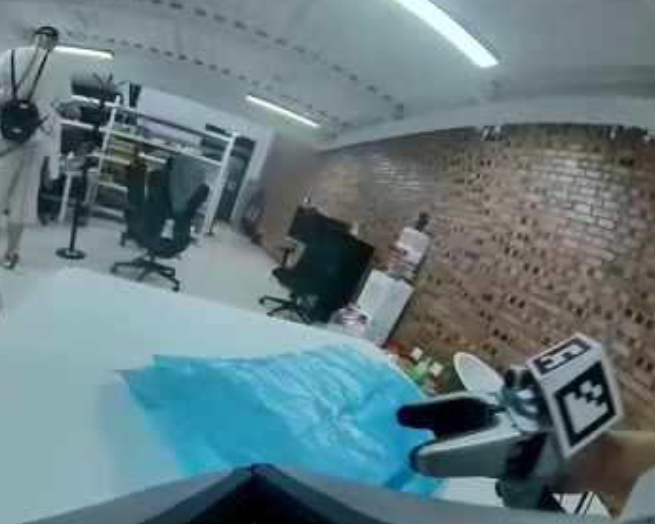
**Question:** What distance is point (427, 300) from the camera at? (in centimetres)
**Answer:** 243.6

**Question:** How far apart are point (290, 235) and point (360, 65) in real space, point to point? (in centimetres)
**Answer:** 217.5

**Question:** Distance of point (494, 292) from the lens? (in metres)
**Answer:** 1.978

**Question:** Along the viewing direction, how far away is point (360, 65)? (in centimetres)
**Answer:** 300.9

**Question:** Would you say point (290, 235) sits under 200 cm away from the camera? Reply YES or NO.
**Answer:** NO

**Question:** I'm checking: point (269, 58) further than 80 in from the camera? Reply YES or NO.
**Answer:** YES

